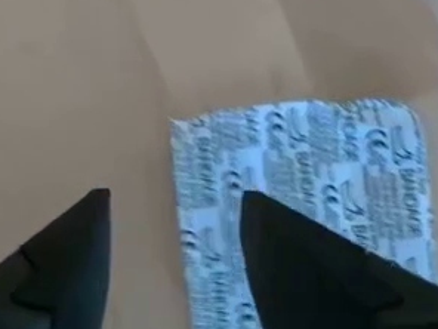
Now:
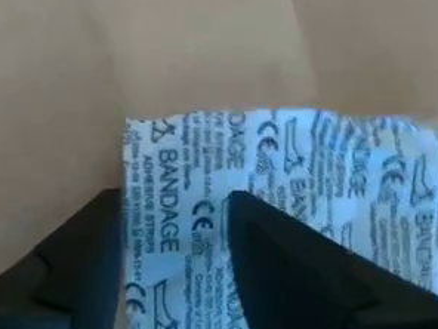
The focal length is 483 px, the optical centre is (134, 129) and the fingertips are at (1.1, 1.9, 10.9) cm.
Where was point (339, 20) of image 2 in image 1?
[326, 33]
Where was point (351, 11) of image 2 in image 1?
[336, 25]
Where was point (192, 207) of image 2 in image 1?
[222, 175]
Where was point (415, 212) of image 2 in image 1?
[398, 168]
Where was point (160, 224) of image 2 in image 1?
[200, 188]
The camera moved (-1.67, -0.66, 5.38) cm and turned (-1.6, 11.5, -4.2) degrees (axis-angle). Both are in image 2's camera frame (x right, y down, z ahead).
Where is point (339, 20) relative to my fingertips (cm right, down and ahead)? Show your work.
Same point in image 1: (326, 33)
Lens distortion: small
With the camera's turn undone = (326, 33) rotated by (1.6, -11.5, 4.2) degrees = (228, 35)
Shift in x = 228 − 339 = -111 px
Pixels from centre = 228 − 134 = 94 px
Depth = (focal length × move right − pixels from centre × move ahead) / shift = (483 × (-1.67) − 94 × 5.38) / (-111) = (-806.61 − 505.72) / (-111) = -1312.33 / (-111) = 11.8 cm
Right of the camera = (x − centre x) × depth / focal length = (339 − 134) × 11.8 / 483 = 5.0 cm
Down from the camera = (y − centre y) × depth / focal length = (20 − 129) × 11.8 / 483 = -2.7 cm
Offset = (right, down, depth) − fingertips = (5.0, -2.7, 11.8) − (1.1, 1.9, 10.9) = (3.9, -4.6, 0.9) cm
Is that point where the fingertips would close? no
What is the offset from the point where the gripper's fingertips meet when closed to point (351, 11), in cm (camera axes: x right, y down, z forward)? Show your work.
Same point in image 1: (336, 25)
Lens distortion: small
With the camera's turn undone = (336, 25) rotated by (1.6, -11.5, 4.2) degrees = (237, 28)
Shift in x = 237 − 351 = -114 px
Pixels from centre = 237 − 134 = 103 px
Depth = (focal length × move right − pixels from centre × move ahead) / shift = (483 × (-1.67) − 103 × 5.38) / (-114) = (-806.61 − 554.14) / (-114) = -1360.75 / (-114) = 11.9 cm
Right of the camera = (x − centre x) × depth / focal length = (351 − 134) × 11.9 / 483 = 5.3 cm
Down from the camera = (y − centre y) × depth / focal length = (11 − 129) × 11.9 / 483 = -2.9 cm
Offset = (right, down, depth) − fingertips = (5.3, -2.9, 11.9) − (1.1, 1.9, 10.9) = (4.2, -4.8, 1.0) cm
Is that point where the fingertips would close? no
